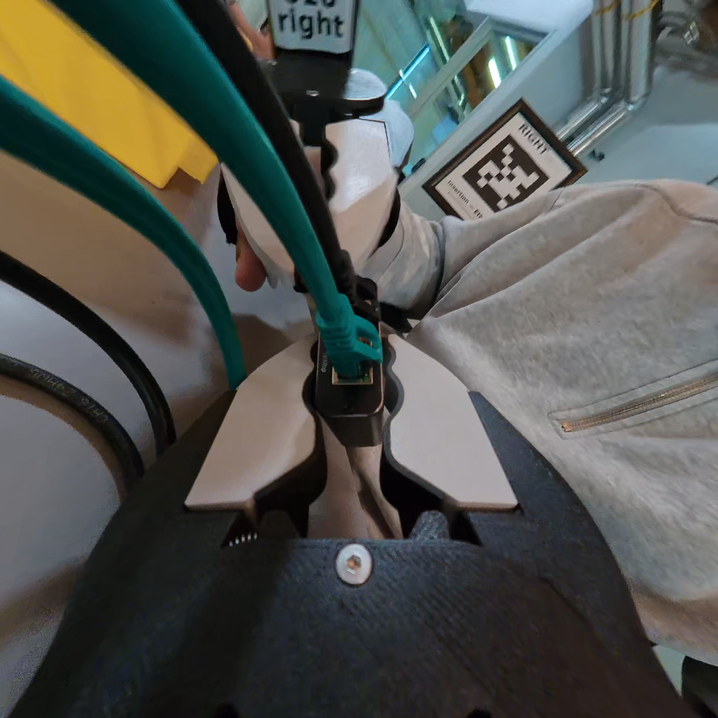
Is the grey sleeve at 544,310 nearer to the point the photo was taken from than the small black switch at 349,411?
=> No
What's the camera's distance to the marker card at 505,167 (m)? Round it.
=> ~0.76 meters
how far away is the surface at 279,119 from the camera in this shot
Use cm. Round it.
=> ~5 centimeters
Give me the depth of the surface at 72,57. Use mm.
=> ~165 millimeters
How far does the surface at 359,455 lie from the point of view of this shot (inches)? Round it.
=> ~10 inches
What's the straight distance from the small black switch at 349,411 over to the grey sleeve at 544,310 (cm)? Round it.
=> ~26 centimeters
